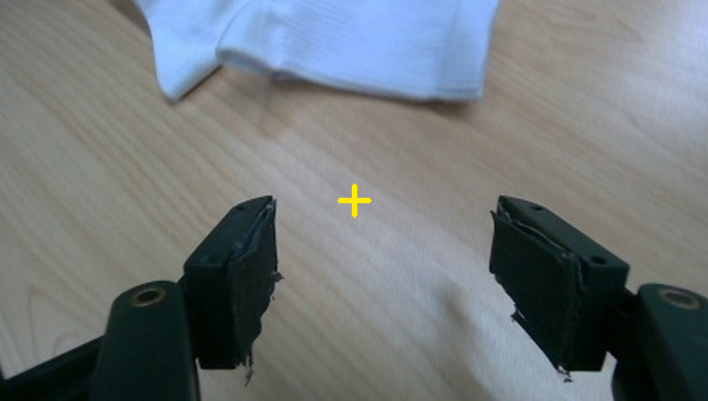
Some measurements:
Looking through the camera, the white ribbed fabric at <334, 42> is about nineteen centimetres away.
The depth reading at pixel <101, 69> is twenty-one centimetres.
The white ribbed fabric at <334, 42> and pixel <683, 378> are eighteen centimetres apart.
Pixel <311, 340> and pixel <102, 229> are eleven centimetres apart.
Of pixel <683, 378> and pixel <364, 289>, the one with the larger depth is pixel <364, 289>.
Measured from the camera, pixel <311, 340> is fourteen centimetres away.
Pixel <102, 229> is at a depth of seventeen centimetres.
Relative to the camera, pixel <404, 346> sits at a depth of thirteen centimetres.
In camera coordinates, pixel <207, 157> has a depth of eighteen centimetres.
